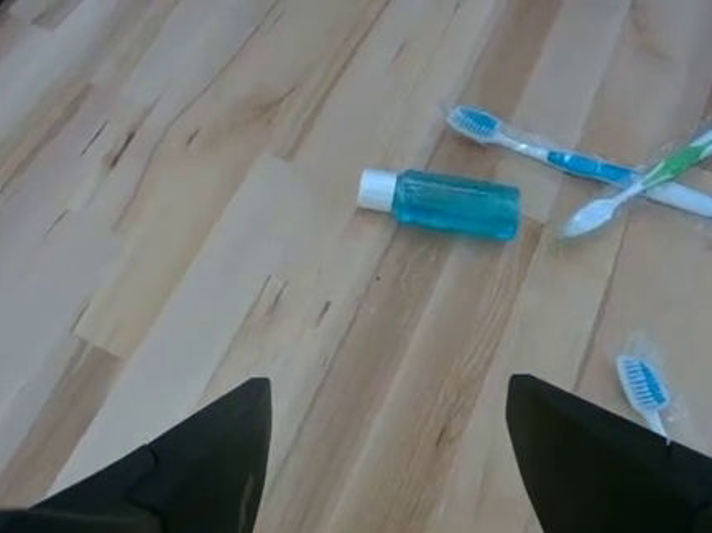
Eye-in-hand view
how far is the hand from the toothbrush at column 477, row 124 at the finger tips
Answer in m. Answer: roughly 0.253 m
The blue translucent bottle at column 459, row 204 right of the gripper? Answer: yes
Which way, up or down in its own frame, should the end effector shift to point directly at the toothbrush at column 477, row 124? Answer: up
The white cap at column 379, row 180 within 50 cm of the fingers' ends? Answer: yes
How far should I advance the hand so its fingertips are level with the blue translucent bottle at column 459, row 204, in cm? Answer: roughly 20.1 cm
